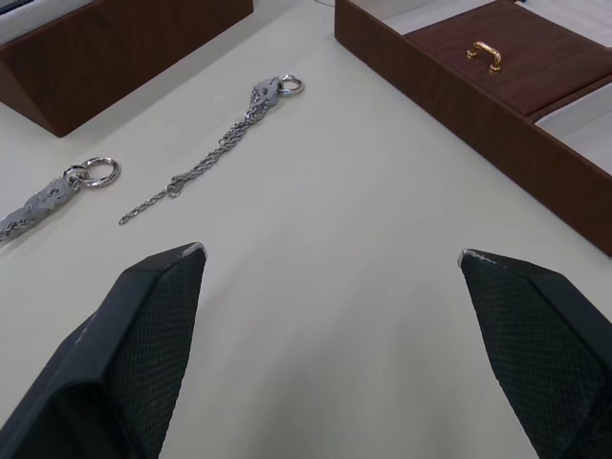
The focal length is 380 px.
I'd like the distance from the camera to the surface at x=195, y=187. 0.178 meters
Please tell me the depth of the surface at x=119, y=115 as seen from the camera. 0.214 meters
what depth is the surface at x=41, y=22 at 0.176 meters
What's the distance from my viewpoint to the surface at x=163, y=237? 0.162 meters
I want to know how far the surface at x=447, y=130 is from the camera. 0.197 meters
How far away does the surface at x=277, y=403 sit from the point where this was shot? 0.121 meters
